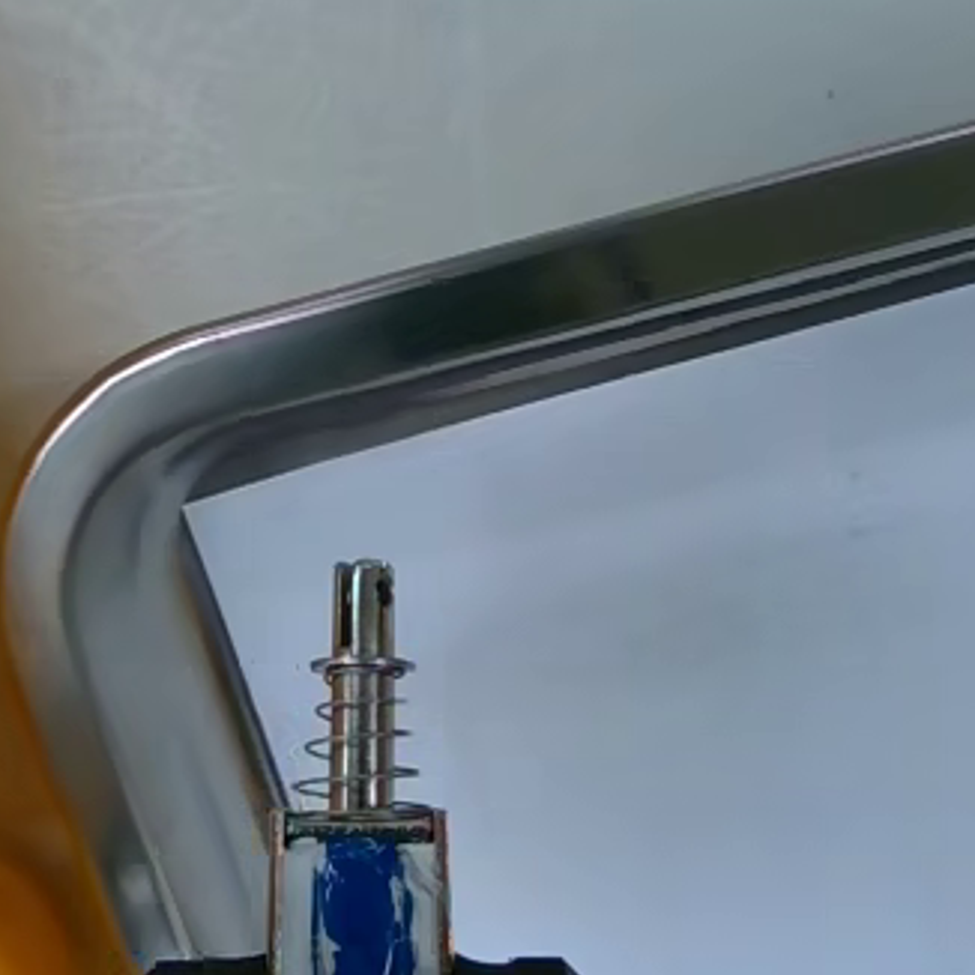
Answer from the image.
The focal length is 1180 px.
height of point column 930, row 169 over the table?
Approx. 3.0 cm.

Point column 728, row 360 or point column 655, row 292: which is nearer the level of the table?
Point column 728, row 360.

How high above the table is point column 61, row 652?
Approx. 2.9 cm.

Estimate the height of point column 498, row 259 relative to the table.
Approx. 2.9 cm.

